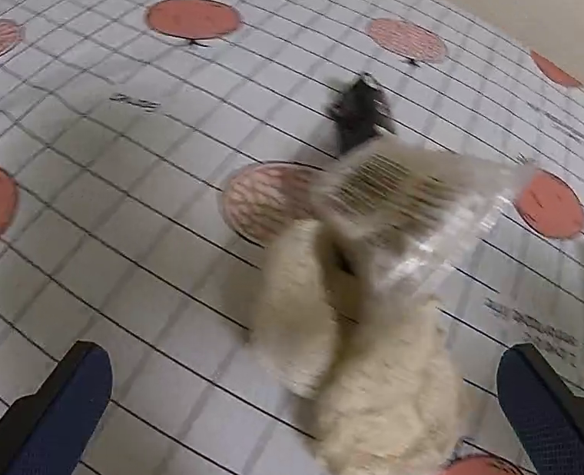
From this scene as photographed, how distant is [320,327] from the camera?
169 mm

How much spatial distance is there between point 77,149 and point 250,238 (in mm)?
107

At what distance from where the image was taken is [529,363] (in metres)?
0.094

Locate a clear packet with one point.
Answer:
(412, 209)

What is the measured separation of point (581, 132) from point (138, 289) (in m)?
0.378

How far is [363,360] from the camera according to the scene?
0.163 m

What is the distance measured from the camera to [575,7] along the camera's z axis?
38.0cm

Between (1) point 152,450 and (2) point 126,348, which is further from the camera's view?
(2) point 126,348

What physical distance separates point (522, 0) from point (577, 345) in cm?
35.8

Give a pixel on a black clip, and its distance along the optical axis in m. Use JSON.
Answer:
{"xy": [360, 113], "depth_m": 0.262}

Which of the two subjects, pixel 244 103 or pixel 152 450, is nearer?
pixel 152 450

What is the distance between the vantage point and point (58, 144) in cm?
23.3

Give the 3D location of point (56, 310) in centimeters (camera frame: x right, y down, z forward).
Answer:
(-10.3, 3.3, 18.7)

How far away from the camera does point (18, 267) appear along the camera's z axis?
192 millimetres

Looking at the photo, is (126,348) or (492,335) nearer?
(126,348)

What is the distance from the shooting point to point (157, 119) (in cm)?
25.8

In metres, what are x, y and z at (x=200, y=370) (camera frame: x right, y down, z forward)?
(-0.038, 0.056, 0.189)

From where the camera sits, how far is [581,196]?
30.7cm

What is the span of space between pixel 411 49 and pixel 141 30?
0.214 meters
